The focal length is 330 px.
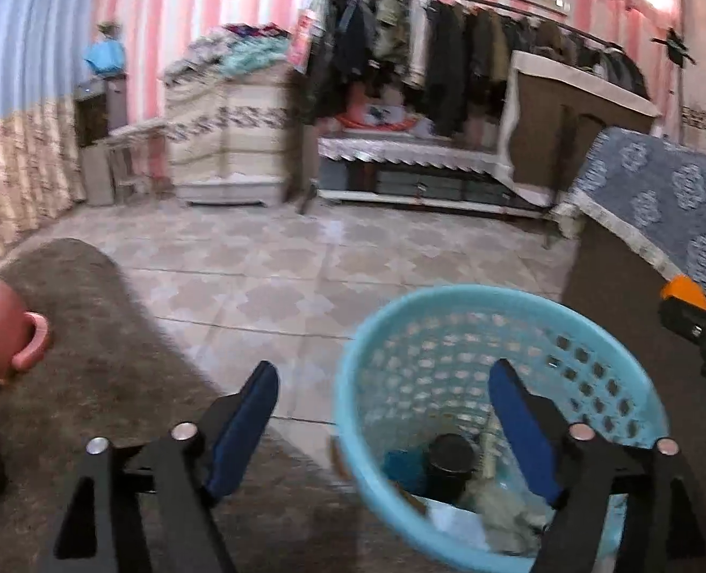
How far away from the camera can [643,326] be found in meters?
0.447

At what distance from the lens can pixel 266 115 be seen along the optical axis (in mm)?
1554

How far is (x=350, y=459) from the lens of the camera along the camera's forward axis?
0.147 meters

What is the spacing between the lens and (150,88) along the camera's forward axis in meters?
1.822

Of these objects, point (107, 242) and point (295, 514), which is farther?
point (107, 242)

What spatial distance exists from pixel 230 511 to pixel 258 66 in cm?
181.0

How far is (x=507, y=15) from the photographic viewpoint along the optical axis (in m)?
1.256

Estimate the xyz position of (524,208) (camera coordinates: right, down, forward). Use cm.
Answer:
(103.5, -47.6, 179.3)

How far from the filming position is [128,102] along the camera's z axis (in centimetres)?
183.8

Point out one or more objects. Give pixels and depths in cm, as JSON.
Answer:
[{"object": "grey rug", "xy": [113, 368], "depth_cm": 18.0}]

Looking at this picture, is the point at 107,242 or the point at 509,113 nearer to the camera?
the point at 509,113

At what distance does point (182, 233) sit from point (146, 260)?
0.290m

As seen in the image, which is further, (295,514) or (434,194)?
(434,194)

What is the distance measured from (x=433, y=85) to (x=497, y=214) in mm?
888

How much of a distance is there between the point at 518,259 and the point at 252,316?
120.0cm

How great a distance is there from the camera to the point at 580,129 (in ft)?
4.233

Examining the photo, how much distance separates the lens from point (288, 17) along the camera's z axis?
1.584 m

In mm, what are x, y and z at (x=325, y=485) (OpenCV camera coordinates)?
(-15, 98, 143)
